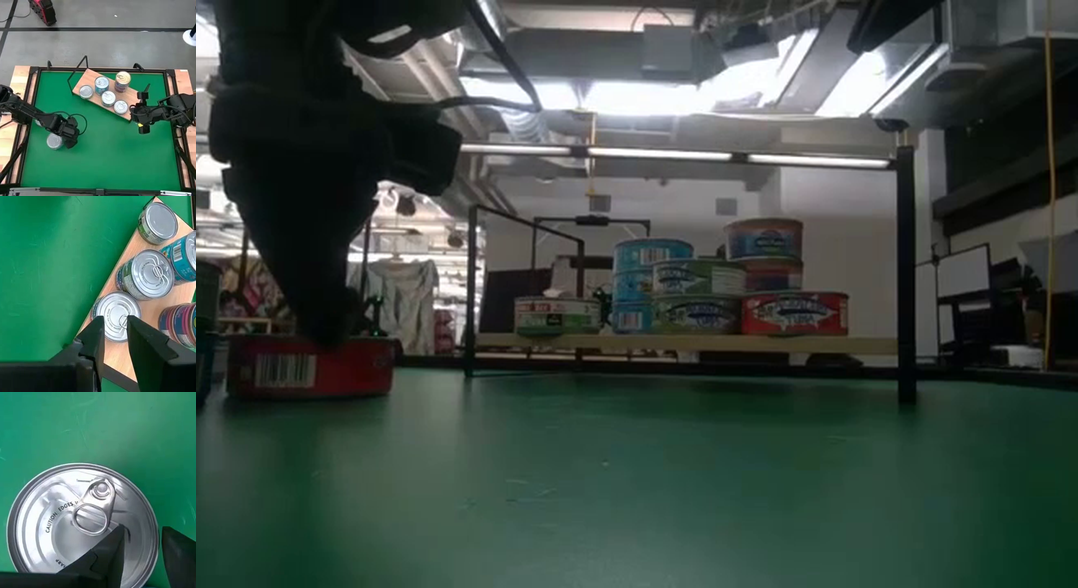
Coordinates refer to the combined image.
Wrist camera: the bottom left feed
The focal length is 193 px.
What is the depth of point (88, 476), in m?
0.117
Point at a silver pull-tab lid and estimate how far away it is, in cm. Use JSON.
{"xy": [67, 513], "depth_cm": 11.8}
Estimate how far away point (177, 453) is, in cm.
13.0
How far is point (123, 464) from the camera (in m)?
0.132
